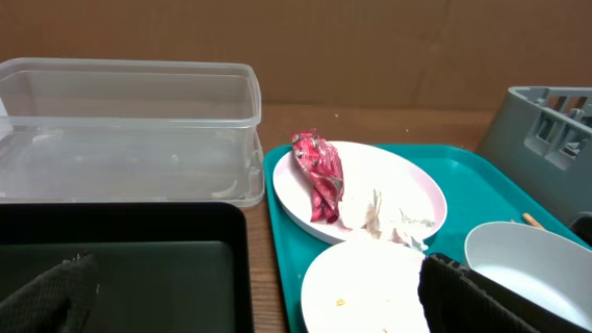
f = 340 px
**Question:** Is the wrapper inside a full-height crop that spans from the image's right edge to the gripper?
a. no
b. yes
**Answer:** b.

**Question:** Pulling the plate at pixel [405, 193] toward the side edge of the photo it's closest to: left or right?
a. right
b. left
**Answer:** a.

